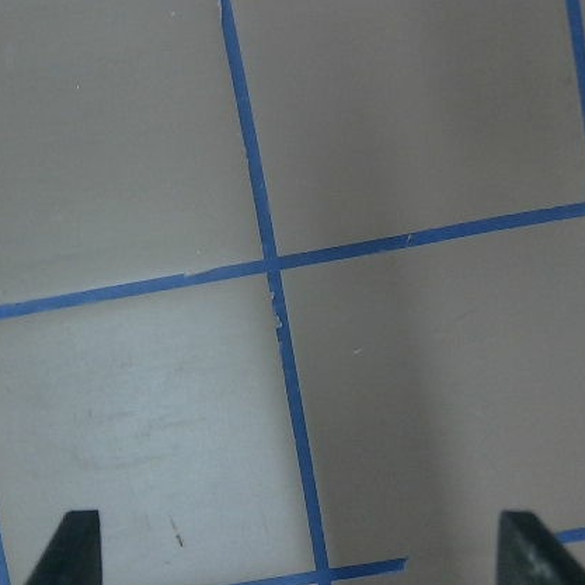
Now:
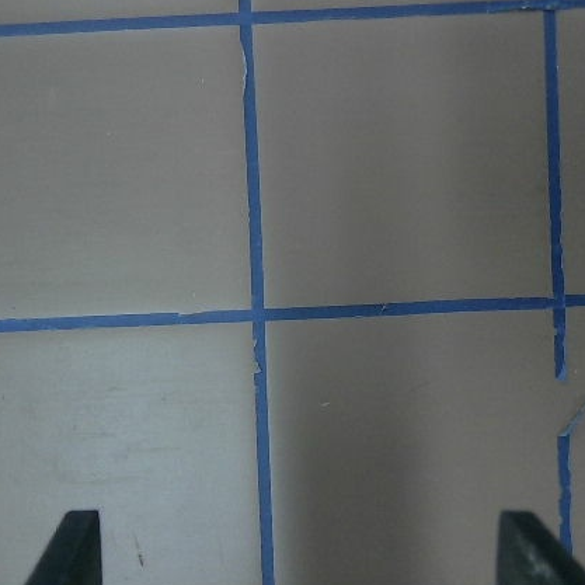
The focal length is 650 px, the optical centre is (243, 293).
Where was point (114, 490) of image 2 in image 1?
[141, 472]
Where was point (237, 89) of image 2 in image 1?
[214, 14]
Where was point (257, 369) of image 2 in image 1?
[278, 324]
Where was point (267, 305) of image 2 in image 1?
[280, 252]
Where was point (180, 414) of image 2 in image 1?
[200, 383]
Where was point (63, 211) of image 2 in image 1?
[42, 178]
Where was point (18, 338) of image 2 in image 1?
[15, 324]
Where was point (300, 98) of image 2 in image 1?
[286, 15]
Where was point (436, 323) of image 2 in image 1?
[469, 247]
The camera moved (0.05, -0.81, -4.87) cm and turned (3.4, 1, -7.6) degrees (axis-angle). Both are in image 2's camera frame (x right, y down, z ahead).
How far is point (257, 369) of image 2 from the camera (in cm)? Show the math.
In image 1: (278, 324)
Lens distortion: small
With the camera's turn undone = (278, 324) rotated by (-3.4, -1, 7.6) degrees = (260, 366)
Parallax in x = 260 - 257 = 3 px, too small to triangulate
Estimated depth: about 52.4 cm
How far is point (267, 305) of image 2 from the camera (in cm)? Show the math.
In image 1: (280, 252)
Lens distortion: small
With the camera's turn undone = (280, 252) rotated by (-3.4, -1, 7.6) degrees = (271, 295)
Parallax in y = 295 - 305 = -10 px
Pixels from centre = 295 - 293 = 2 px
Depth = (focal length * move down - pixels from centre * move ahead) / parallax = (650 * (-0.81) - 2 * (-4.87)) / (-10) = (-526.5 - (-9.74)) / (-10) = -516.76 / (-10) = 51.7 cm
